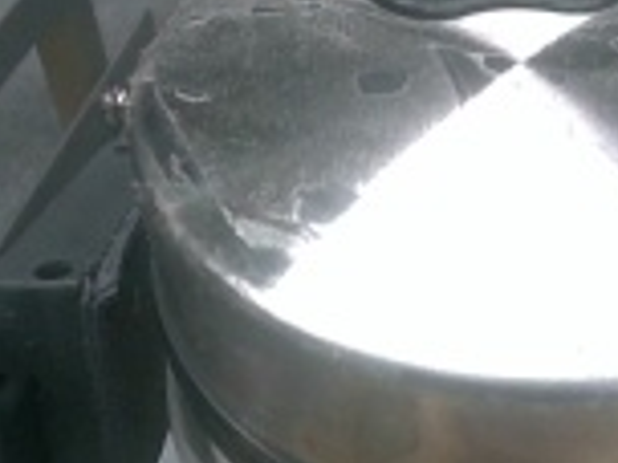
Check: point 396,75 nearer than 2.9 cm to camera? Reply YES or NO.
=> NO
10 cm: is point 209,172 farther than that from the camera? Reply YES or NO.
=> NO
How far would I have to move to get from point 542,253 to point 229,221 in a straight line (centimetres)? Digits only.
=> 2.2
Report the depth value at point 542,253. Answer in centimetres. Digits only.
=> 5.9
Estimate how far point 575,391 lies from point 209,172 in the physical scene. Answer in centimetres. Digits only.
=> 3.0
